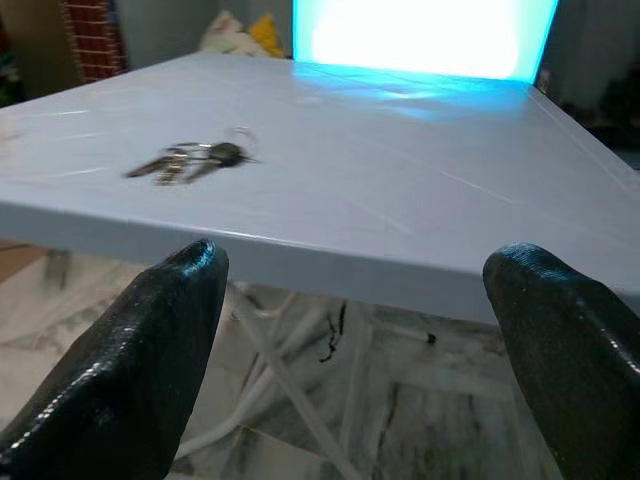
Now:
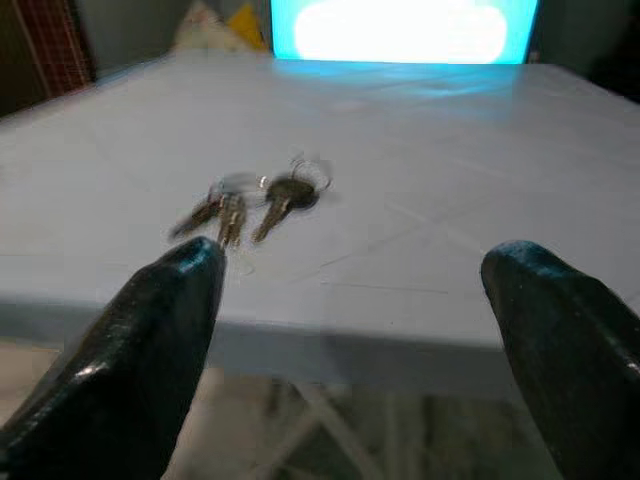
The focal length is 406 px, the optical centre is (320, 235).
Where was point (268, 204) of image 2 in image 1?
[206, 160]
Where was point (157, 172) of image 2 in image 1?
[136, 137]
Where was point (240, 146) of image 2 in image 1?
[207, 124]
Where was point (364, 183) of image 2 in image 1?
[288, 153]
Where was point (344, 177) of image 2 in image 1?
[275, 148]
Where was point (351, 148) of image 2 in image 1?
[294, 130]
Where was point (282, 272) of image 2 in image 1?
[196, 200]
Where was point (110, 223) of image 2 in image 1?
[89, 166]
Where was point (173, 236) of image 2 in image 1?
[130, 175]
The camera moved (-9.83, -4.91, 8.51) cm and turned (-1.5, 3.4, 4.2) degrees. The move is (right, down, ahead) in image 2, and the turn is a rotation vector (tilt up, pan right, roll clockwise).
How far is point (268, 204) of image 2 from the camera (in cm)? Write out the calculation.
Same point in image 1: (206, 160)
Lens distortion: small
Without the rotation = (206, 160) rotated by (1.5, -3.4, -4.2) degrees = (173, 157)
Shift in x = 173 - 268 = -95 px
Pixels from centre = 173 - 320 = -147 px
Depth = (focal length * move right - pixels from centre * move ahead) / shift = (406 * (-9.83) - (-147) * 8.51) / (-95) = (-3990.98 - (-1250.97)) / (-95) = -2740.01 / (-95) = 28.8 cm
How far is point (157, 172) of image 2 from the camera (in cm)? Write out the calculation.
Same point in image 1: (136, 137)
Lens distortion: small
Without the rotation = (136, 137) rotated by (1.5, -3.4, -4.2) degrees = (97, 138)
Shift in x = 97 - 157 = -60 px
Pixels from centre = 97 - 320 = -223 px
Depth = (focal length * move right - pixels from centre * move ahead) / shift = (406 * (-9.83) - (-223) * 8.51) / (-60) = (-3990.98 - (-1897.73)) / (-60) = -2093.25 / (-60) = 34.9 cm
